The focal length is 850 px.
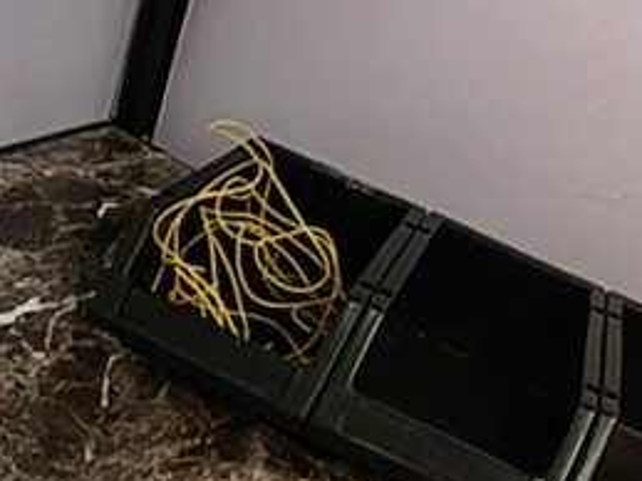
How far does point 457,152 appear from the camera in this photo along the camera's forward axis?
0.64m

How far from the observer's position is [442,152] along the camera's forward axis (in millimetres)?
647

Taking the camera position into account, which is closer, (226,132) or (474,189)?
(474,189)

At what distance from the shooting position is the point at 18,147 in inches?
24.85

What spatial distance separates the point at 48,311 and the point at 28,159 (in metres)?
0.18

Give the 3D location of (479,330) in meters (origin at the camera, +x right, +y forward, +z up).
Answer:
(0.100, 0.526, -0.057)

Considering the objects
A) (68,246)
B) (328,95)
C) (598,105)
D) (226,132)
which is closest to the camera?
(68,246)

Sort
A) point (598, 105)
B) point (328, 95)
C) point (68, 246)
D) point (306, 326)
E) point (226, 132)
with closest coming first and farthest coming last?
point (306, 326) < point (68, 246) < point (598, 105) < point (328, 95) < point (226, 132)

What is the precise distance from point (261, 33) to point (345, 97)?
0.09 metres

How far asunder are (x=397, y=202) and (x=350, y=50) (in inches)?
7.42

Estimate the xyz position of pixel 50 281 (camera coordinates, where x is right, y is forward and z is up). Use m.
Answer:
(-0.153, 0.468, -0.024)

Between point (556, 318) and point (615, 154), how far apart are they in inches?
5.89

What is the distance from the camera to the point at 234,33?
702 mm

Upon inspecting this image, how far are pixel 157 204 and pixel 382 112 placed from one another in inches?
11.03

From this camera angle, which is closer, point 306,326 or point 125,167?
point 306,326

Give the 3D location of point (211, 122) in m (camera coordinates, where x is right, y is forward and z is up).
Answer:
(-0.095, 0.737, 0.103)

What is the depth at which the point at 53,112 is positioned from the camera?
0.67 m

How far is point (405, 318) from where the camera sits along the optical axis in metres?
0.54

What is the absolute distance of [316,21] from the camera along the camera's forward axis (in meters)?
0.66

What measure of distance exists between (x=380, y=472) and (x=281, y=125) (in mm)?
375

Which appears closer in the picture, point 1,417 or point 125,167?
point 1,417

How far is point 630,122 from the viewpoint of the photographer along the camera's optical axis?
1.887 feet

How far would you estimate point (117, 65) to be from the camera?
715 millimetres
